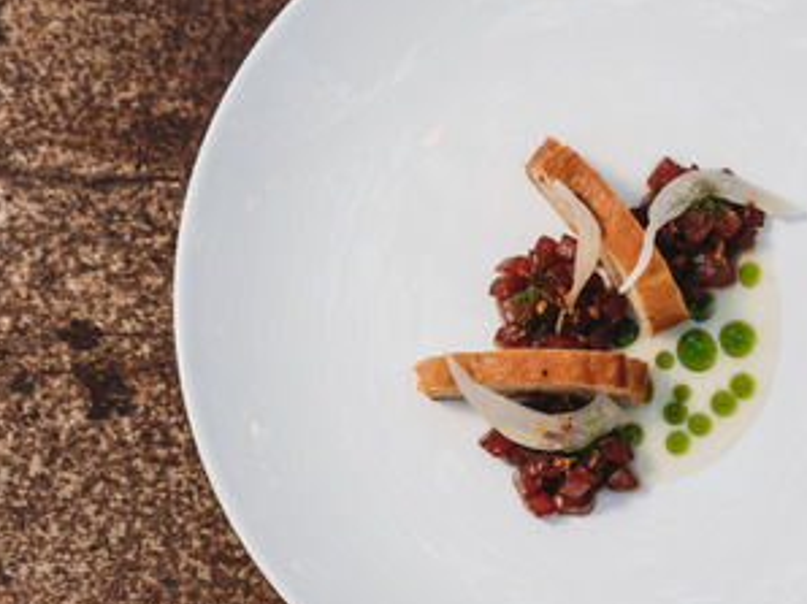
Q: the depth at the white plate seen at x=434, y=209?
A: The estimated depth of the white plate seen at x=434, y=209 from the camera is 22.4 in.
Q: What is the direct line distance between the white plate seen at x=434, y=209 and the plated food seen at x=607, y=315?
A: As the crow flies, the white plate seen at x=434, y=209 to the plated food seen at x=607, y=315 is 2.8 in.
Q: Range to the spot at x=391, y=14?
A: In this image, the depth of the spot at x=391, y=14 is roughly 22.0 in.
Q: Let me know the depth of the plated food.
A: The plated food has a depth from the camera of 22.2 in.
Q: What distance is the spot at x=23, y=293 from the camera at?
A: The z-distance from the camera to the spot at x=23, y=293 is 22.8 in.
Q: What's the camera's distance to the spot at x=412, y=123?
A: Relative to the camera, the spot at x=412, y=123 sits at a depth of 22.3 in.
Q: Length of the straight line joining the spot at x=391, y=14 and the spot at x=174, y=39?
A: The distance separating the spot at x=391, y=14 and the spot at x=174, y=39 is roughly 3.4 in.
Q: Length of the straight line joining the spot at x=23, y=293 and the spot at x=412, y=123?
A: The spot at x=23, y=293 and the spot at x=412, y=123 are 5.9 in apart.
